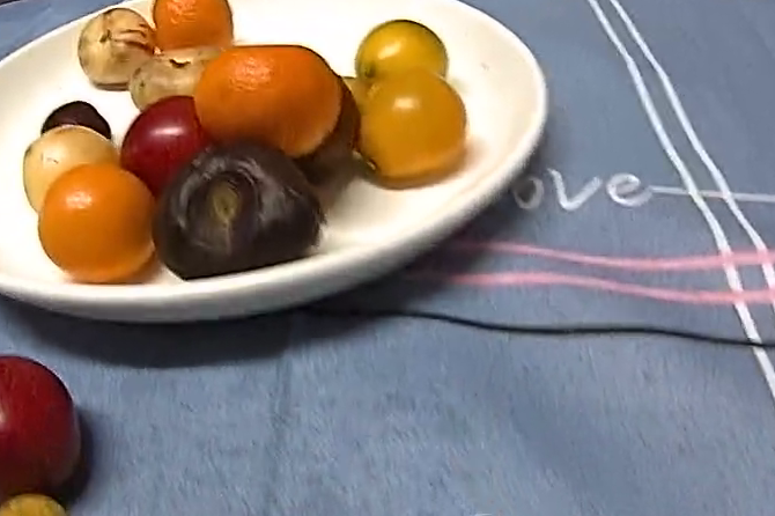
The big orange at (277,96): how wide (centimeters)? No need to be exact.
About 4 cm across.

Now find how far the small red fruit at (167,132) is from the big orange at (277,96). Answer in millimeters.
46 mm or so.

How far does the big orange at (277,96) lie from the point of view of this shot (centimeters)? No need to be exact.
Estimated at 20 cm.

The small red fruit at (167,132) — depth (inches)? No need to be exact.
Looks like 9 in.

